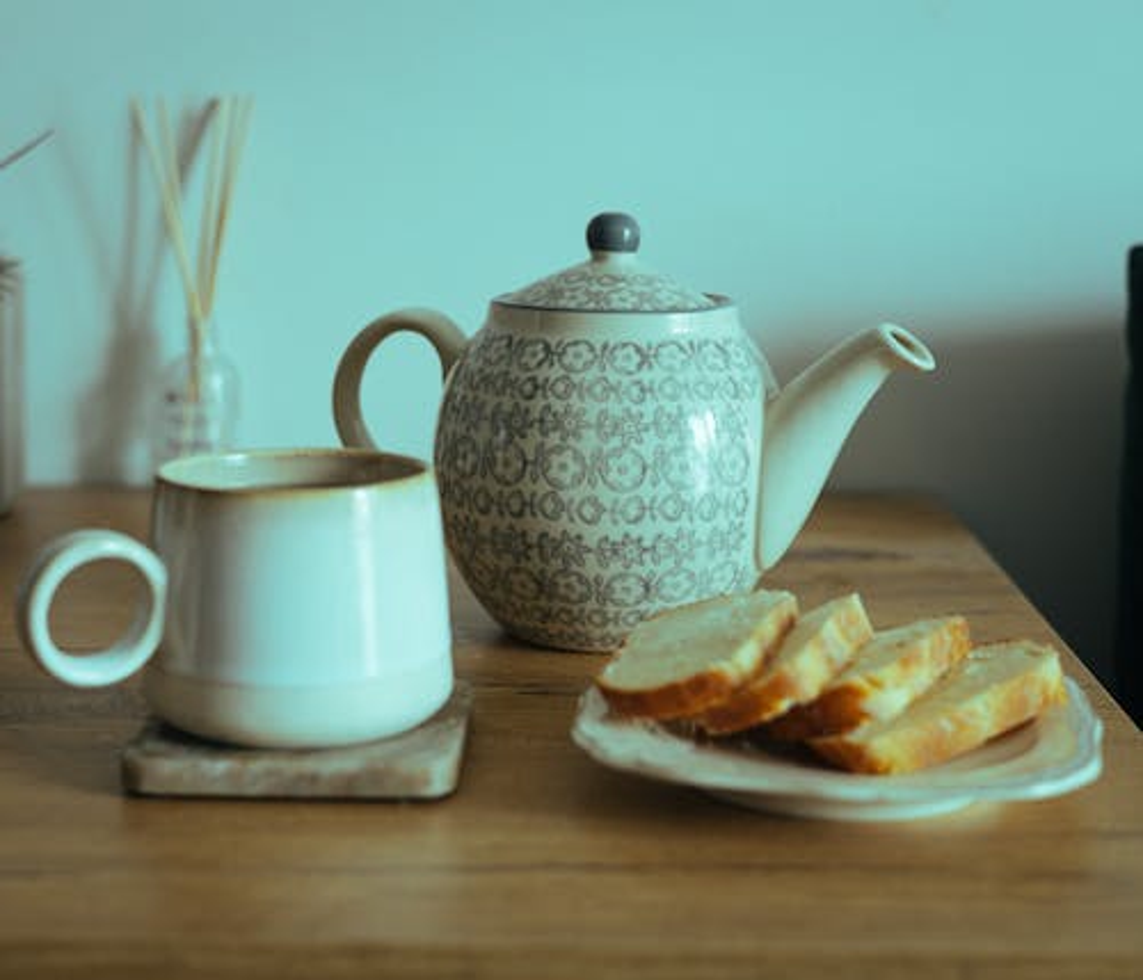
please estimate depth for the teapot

around 868 mm

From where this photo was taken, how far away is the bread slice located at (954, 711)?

around 758 mm

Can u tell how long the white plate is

around 162 mm

